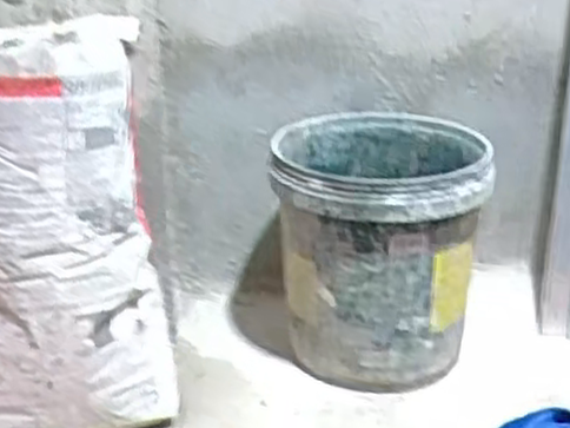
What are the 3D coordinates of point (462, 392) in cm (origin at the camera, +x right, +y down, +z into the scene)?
(26.3, 26.4, 139.9)

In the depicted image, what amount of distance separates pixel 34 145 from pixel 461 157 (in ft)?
2.235

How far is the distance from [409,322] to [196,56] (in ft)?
1.730

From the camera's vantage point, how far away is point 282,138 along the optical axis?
1.354m

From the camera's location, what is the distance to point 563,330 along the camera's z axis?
1.550 metres

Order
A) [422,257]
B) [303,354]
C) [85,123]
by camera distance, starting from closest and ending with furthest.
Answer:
[85,123], [422,257], [303,354]

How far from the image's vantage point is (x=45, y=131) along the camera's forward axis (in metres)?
1.075

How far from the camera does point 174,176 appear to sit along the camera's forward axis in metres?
1.551

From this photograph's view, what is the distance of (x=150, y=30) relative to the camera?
131.7cm

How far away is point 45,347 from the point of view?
1.139 meters

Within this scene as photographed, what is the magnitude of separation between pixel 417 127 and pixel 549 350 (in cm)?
40.9

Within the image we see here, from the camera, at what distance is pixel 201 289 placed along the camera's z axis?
1644 millimetres

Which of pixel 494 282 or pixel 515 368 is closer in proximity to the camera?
pixel 515 368

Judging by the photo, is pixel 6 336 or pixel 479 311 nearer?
pixel 6 336

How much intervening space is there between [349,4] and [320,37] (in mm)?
71

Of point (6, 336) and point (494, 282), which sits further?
point (494, 282)

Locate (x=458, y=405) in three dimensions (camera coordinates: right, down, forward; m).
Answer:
(0.255, 0.280, 1.385)

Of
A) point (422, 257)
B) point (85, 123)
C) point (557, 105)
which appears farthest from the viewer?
point (557, 105)

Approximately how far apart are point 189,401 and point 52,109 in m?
0.470

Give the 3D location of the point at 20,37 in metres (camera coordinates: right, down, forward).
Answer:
(-0.304, -0.203, 1.083)

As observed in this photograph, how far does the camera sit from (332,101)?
1541 millimetres

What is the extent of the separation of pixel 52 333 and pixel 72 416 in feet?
0.418

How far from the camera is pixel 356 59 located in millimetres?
1562
